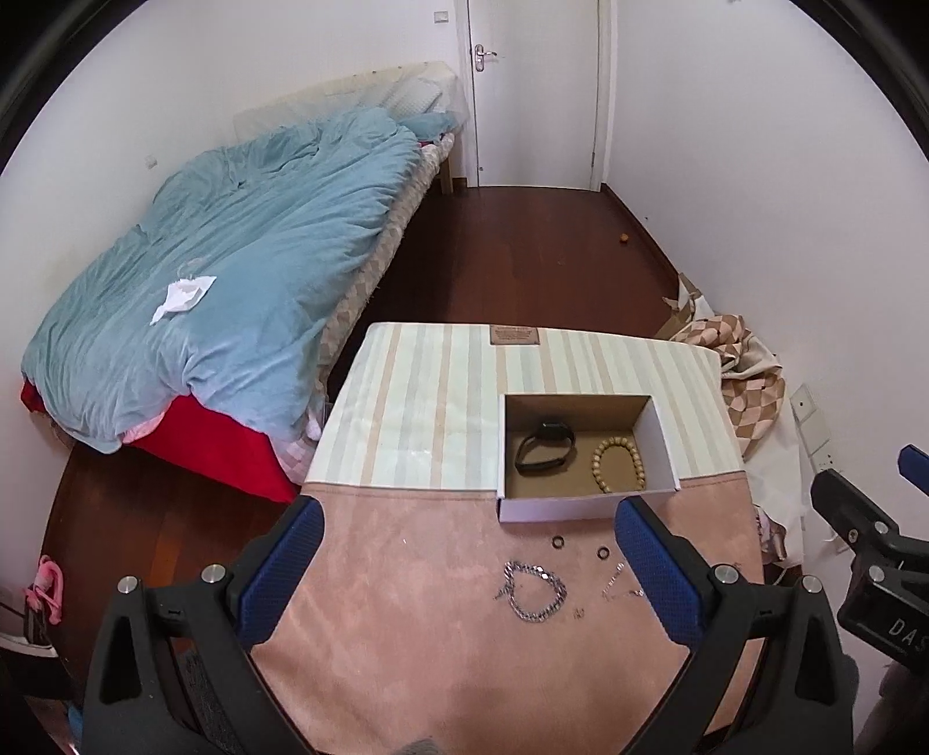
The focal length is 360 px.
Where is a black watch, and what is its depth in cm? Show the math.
Position in the image: (553, 431)
Endpoints: (519, 473), (570, 427)
Apparent size = √((570 - 519)² + (473 - 427)²) = 69 px
Actual size ≈ 7.9 cm
Depth = focal length · actual size / apparent size = 360 · 7.9 / 69 = 41.2 cm
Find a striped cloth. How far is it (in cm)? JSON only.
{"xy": [414, 417], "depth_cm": 45.2}
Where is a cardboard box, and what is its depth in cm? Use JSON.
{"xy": [530, 504], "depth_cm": 31.1}
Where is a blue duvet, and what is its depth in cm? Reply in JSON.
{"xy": [282, 216], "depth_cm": 63.4}
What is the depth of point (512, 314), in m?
1.267
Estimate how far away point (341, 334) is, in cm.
61.8
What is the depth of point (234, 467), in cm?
57.6
